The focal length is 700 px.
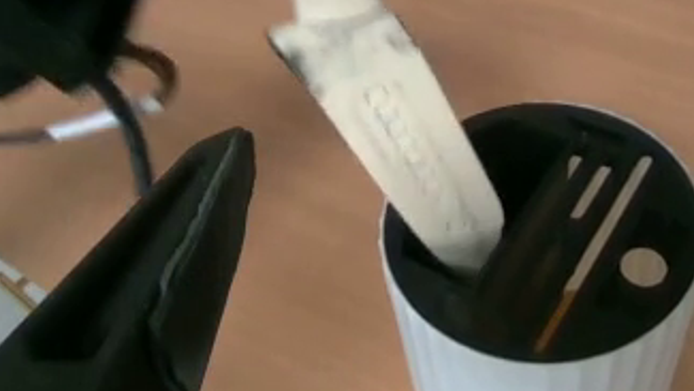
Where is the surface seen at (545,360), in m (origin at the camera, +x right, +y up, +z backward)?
(0.081, -0.067, -0.277)

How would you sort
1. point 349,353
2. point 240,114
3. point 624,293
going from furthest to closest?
point 240,114 > point 349,353 > point 624,293

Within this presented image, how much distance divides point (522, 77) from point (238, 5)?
14.72 inches

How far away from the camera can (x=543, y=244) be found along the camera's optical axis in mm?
303

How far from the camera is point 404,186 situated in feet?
0.94

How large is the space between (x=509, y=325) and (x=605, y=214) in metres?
0.07

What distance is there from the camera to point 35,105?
32.15 inches

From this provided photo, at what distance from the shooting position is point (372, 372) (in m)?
0.50

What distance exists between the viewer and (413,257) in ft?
1.04

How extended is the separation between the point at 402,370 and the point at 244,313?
0.14 metres

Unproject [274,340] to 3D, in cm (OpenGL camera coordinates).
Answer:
(-5.1, -10.8, -54.0)

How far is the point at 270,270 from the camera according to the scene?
584 mm

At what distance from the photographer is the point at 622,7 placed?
0.68 metres

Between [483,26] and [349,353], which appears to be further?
[483,26]

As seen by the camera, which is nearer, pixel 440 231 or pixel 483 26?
pixel 440 231

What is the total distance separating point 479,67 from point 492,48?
1.01 inches

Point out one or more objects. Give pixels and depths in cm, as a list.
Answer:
- holder (541,347): 28.0 cm

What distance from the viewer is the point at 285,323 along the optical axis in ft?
1.80
